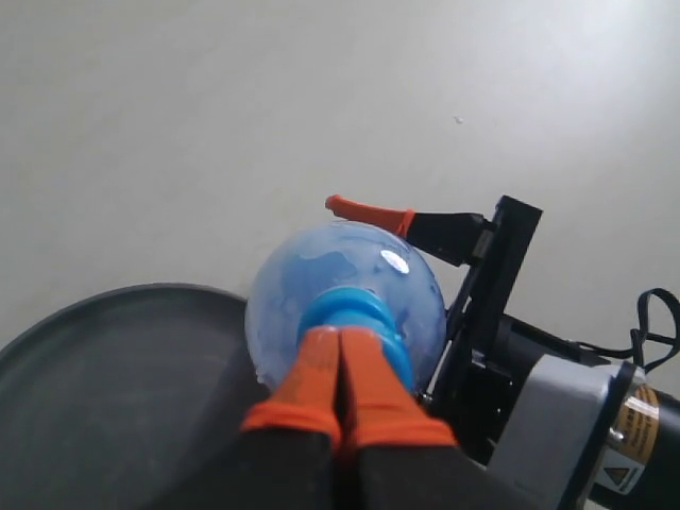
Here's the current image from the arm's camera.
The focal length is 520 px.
sensor-to-spot at pixel (190, 173) distance: 0.402 meters
the spot at pixel (180, 375) depth value: 0.356 meters
the spot at pixel (268, 88) or the spot at pixel (626, 60) in front: The spot at pixel (268, 88)
the spot at pixel (190, 173) to the spot at pixel (180, 375) dist: 0.149 meters
